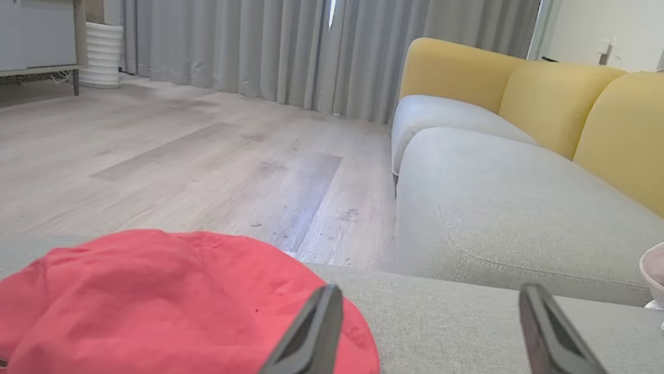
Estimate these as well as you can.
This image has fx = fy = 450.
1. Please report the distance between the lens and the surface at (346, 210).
5.4 ft
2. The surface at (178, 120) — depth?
8.5 ft
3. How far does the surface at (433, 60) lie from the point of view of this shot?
8.9 ft
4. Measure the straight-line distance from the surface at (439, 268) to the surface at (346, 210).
3.4 ft
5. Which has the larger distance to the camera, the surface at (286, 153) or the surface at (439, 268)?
The surface at (286, 153)
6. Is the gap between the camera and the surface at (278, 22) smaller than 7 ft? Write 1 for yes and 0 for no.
0
